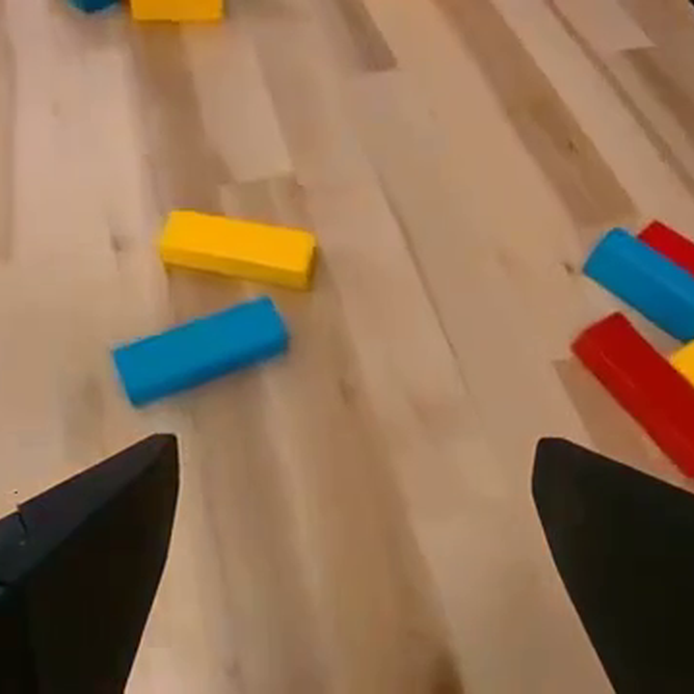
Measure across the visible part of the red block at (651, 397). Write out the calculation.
True size: about 2.7 cm
Opposite edges: (632, 416), (677, 373)
Apparent size = sqrt((677 - 632)^2 + (416 - 373)^2) = 62 px
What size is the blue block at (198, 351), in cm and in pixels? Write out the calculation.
True size: about 7.3 cm
Opposite edges: (122, 379), (282, 322)
Apparent size = sqrt((282 - 122)^2 + (379 - 322)^2) = 170 px
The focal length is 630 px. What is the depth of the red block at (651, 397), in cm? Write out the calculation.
Distance from the camera = focal length * true size / apparent size = 630 * 2.7 / 62 = 27.4 cm
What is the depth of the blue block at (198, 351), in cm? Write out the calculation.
Distance from the camera = focal length * true size / apparent size = 630 * 7.3 / 170 = 27.1 cm
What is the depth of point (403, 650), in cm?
22.5
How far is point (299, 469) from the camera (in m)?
0.260
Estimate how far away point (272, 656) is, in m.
0.224
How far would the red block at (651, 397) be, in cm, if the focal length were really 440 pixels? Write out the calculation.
Distance from the camera = focal length * true size / apparent size = 440 * 2.7 / 62 = 19.2 cm
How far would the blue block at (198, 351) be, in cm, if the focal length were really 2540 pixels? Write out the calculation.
Distance from the camera = focal length * true size / apparent size = 2540 * 7.3 / 170 = 109.1 cm
